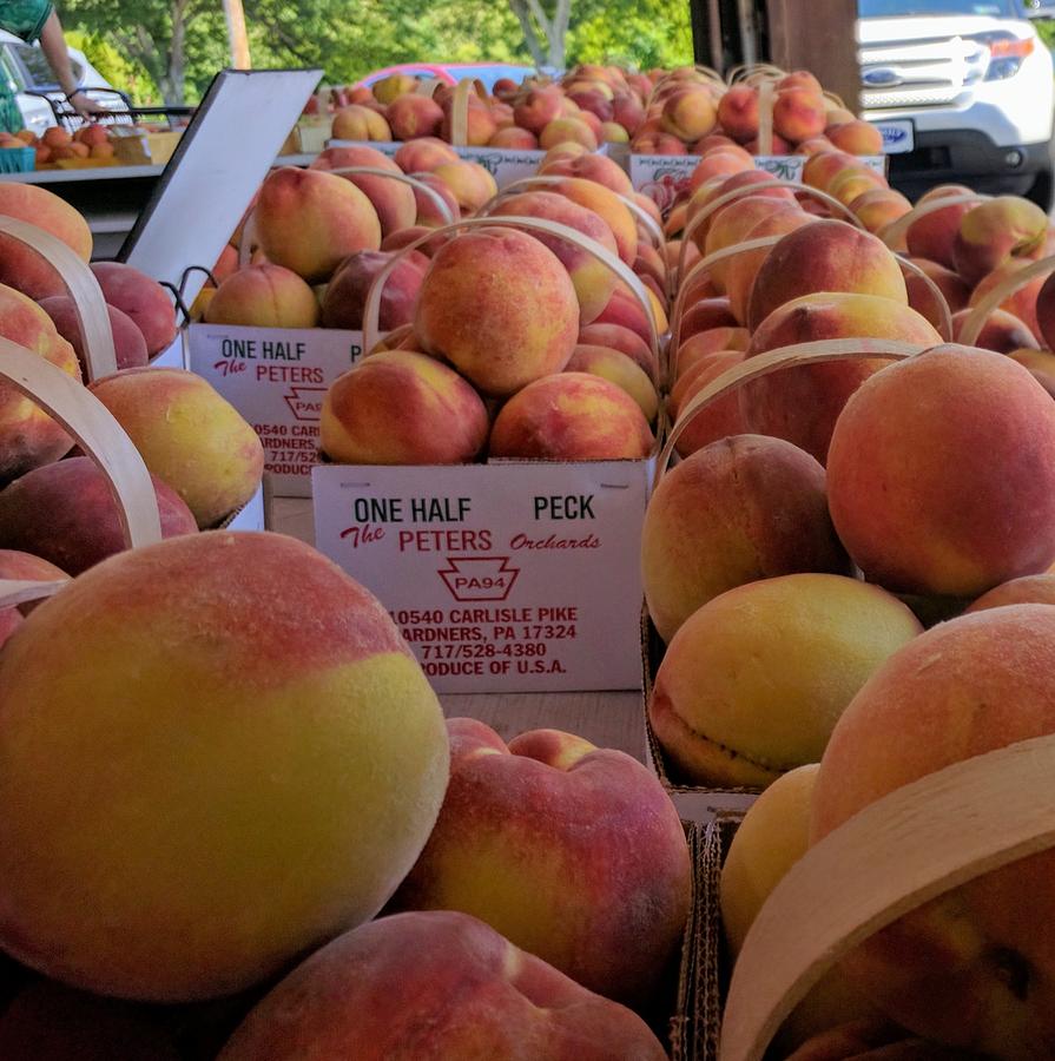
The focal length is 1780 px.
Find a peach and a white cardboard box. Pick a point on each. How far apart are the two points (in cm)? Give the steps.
Peach: at (559, 855), depth ≈ 49.3 cm
White cardboard box: at (499, 566), depth ≈ 83.5 cm
Gap across the image ≈ 7.6 cm
Depth gap = 83.5 - 49.3 = 34.2 cm
Total distance = sqrt(gap across the image^2 + depth gap^2) = sqrt(7.6^2 + 34.2^2) = 35.0 cm
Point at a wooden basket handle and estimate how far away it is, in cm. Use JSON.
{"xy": [514, 224], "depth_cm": 80.8}
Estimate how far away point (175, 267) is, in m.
1.039
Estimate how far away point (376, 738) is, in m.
0.447
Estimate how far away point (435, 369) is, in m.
0.830
